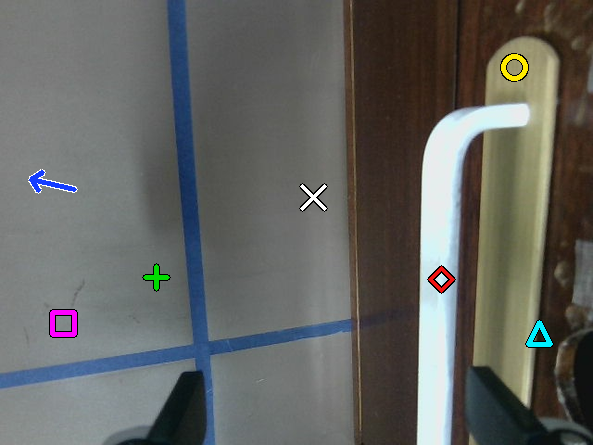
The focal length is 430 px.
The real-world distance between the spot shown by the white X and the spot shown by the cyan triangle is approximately 17.2 centimetres.
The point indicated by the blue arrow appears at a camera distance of 24.1 centimetres.
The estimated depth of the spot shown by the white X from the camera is 29.3 centimetres.
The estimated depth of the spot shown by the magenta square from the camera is 26.2 centimetres.
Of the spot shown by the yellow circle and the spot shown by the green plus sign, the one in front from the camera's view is the spot shown by the yellow circle.
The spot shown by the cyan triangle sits 14.8 centimetres from the camera.
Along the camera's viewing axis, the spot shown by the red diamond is 14.6 centimetres out.
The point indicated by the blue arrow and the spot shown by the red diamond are 22.5 centimetres apart.
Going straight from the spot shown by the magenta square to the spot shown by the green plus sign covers 6.0 centimetres.
